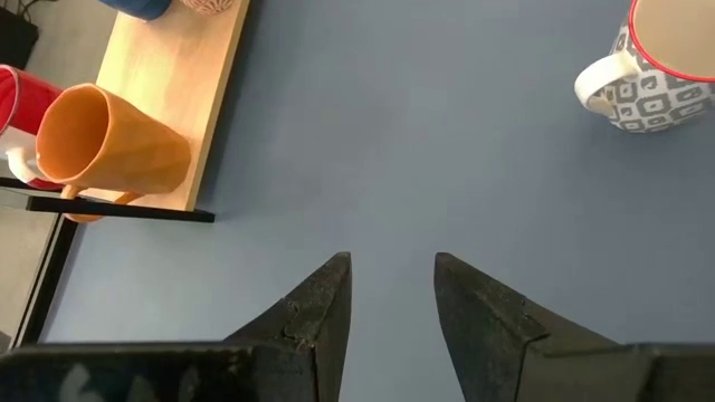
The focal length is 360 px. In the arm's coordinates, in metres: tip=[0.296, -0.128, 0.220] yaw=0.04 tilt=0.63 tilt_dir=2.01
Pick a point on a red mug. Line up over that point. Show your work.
Red mug: pixel (17, 106)
Where the gripper would land: (441, 282)
Offset right in the image ≈ -0.359 m
Offset up in the image ≈ 0.153 m
Image right, in the arm's axes = (cos(yaw), sin(yaw)) = (cos(0.04), sin(0.04)) = (0.999, 0.040)
Image up, in the arm's axes = (-sin(yaw), cos(yaw)) = (-0.040, 0.999)
Move = offset right · image right + offset up · image up = -0.359 · (0.999, 0.040) + 0.153 · (-0.040, 0.999) = (-0.365, 0.138) m
Goal = tip + move = (0.296, -0.128) + (-0.365, 0.138) = (-0.069, 0.010) m
Distance to move = √((-0.365)² + 0.138²) = 0.390 m
Lined up to begin with (within 0.02 m)? 0.390 ≥ 0.02, so no
